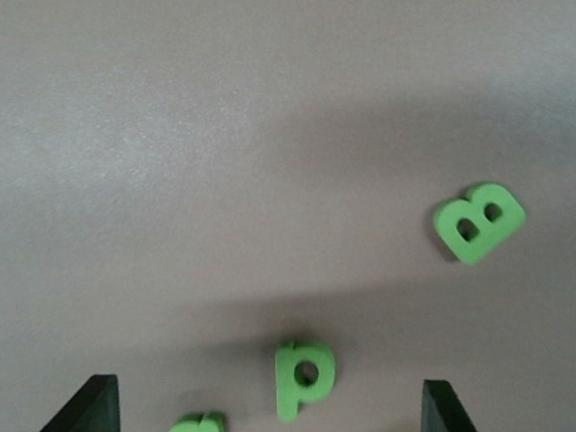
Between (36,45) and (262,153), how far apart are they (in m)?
0.100

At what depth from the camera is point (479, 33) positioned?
7.77 inches

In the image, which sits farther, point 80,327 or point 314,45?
point 80,327

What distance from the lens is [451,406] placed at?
0.427ft

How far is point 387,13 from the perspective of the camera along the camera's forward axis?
0.650 feet

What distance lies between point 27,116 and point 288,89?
0.107 metres

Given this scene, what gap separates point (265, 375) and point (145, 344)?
53 mm

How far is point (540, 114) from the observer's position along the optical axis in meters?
0.200

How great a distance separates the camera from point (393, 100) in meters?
0.203

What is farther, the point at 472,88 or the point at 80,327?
the point at 80,327

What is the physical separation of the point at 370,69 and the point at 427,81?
23 mm

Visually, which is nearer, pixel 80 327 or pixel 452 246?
pixel 452 246

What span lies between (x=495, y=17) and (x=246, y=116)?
4.12 inches

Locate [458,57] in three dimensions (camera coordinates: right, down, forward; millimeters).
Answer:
(67, -62, 199)

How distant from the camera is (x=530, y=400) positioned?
21.8 cm

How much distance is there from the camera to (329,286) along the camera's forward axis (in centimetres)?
21.5

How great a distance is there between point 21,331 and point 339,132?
0.526 feet

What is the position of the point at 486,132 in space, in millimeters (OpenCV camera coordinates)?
(79, -34, 203)

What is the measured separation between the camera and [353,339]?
218mm

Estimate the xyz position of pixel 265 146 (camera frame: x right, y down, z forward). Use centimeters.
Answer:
(-0.9, -2.8, 20.8)

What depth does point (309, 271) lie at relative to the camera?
0.705 feet
